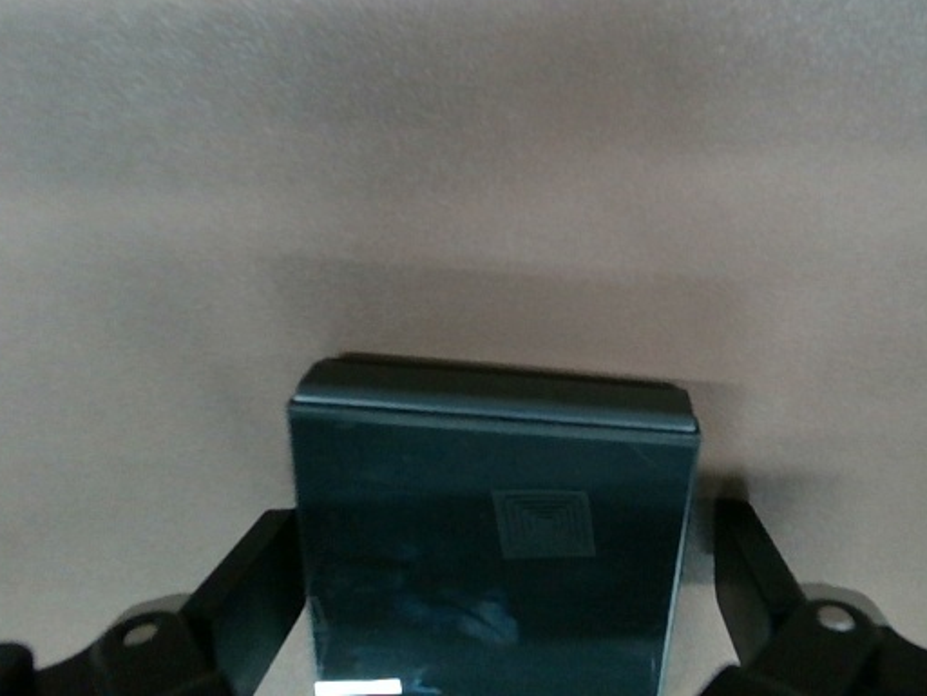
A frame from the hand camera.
Q: Robot, is the phone at (495, 544) under 2 centimetres from your finger tips? Return a boolean.
A: false
